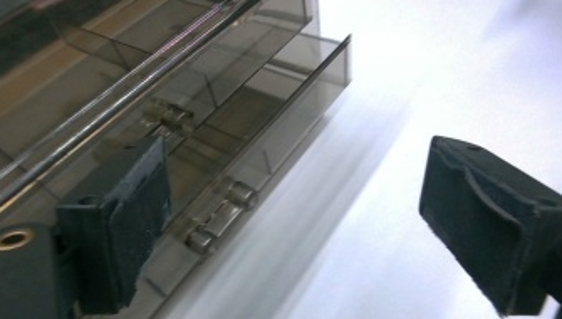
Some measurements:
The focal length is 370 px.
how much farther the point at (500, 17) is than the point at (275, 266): 11.4cm.
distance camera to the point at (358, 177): 21.7cm.
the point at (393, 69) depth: 27.8cm.
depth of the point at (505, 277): 7.6cm.
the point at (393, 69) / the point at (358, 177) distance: 10.6cm.
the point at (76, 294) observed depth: 6.8cm.
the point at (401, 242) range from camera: 18.6cm.
